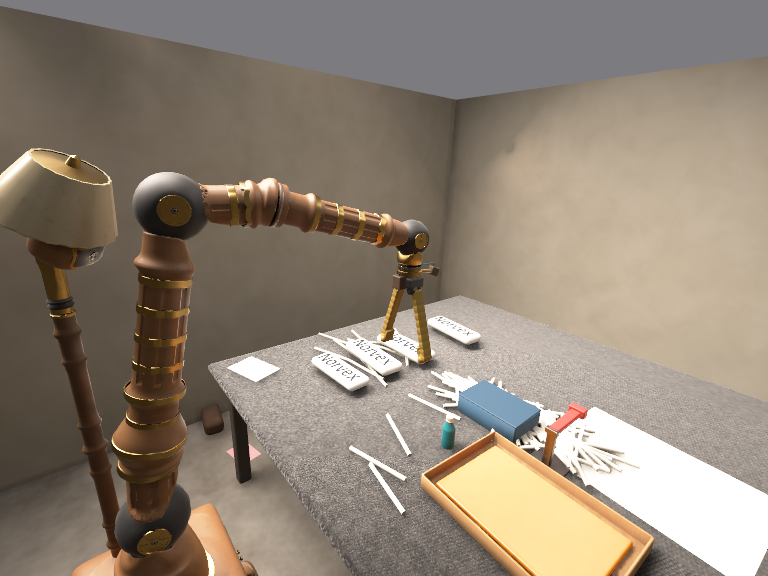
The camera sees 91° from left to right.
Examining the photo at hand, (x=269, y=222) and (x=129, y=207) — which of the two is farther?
(x=129, y=207)

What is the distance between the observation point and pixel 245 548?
1.762 metres

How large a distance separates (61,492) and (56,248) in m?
2.075

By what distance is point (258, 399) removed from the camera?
5.464ft

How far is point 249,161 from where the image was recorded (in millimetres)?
2377

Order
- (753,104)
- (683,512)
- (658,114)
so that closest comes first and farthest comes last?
(683,512), (753,104), (658,114)

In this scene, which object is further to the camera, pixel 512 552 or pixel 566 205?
pixel 566 205

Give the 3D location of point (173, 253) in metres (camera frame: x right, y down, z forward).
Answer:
(-0.385, -0.063, 0.693)

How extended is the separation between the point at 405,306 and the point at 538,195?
1.503 metres

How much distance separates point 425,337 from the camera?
1.023 m

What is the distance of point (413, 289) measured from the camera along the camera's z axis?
101.7 centimetres

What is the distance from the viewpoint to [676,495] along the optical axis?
123.7 centimetres

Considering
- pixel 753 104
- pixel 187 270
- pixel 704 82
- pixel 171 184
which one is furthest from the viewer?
pixel 704 82

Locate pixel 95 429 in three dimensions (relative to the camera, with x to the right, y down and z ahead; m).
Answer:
(-0.674, 0.331, 0.885)

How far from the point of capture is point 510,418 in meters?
1.460

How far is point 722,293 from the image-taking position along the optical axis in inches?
85.19

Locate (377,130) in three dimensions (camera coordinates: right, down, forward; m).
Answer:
(-0.050, -1.212, 2.914)

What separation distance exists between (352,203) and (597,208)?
5.737 feet

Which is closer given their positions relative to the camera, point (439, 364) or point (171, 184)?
point (171, 184)

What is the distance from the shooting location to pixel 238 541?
1.794m

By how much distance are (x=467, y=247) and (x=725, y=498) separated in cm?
254.9

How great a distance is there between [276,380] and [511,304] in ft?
7.172

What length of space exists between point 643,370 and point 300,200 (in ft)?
6.861
